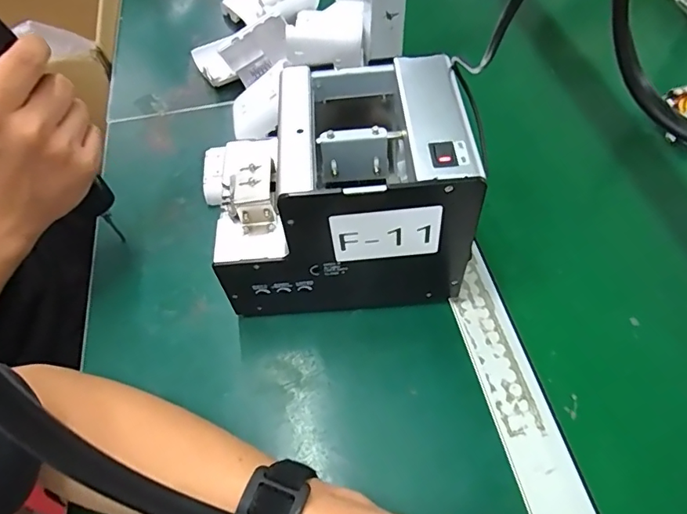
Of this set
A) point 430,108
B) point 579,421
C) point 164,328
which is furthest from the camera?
point 164,328

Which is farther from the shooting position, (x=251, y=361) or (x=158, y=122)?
(x=158, y=122)

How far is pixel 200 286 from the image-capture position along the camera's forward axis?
1.378ft

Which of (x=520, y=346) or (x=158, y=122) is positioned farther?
(x=158, y=122)

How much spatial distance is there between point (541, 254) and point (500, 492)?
198 millimetres

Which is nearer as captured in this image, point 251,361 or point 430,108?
point 430,108

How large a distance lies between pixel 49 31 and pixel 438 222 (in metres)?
0.90

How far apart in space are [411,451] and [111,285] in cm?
28.2

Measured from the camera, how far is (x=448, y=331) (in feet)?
1.29

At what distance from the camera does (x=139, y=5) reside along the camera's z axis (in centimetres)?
69.1

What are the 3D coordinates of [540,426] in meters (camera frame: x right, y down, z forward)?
(0.140, 0.121, 0.351)

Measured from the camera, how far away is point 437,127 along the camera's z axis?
307 millimetres

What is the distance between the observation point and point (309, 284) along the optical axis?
0.37 metres

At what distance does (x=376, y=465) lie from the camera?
0.34 m

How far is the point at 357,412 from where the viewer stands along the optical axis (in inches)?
14.30

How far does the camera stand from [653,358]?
383mm

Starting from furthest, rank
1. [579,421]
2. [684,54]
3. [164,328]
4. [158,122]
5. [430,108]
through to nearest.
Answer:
1. [684,54]
2. [158,122]
3. [164,328]
4. [579,421]
5. [430,108]

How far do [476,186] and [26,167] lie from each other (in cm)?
29.4

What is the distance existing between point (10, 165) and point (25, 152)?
0.01m

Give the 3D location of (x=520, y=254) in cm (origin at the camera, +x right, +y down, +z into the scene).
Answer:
(15.3, -0.2, 42.5)

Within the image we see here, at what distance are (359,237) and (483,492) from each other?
0.19m

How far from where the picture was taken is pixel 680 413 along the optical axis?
36.1cm

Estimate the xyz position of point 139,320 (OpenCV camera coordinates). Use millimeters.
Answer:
(-167, 52, 403)
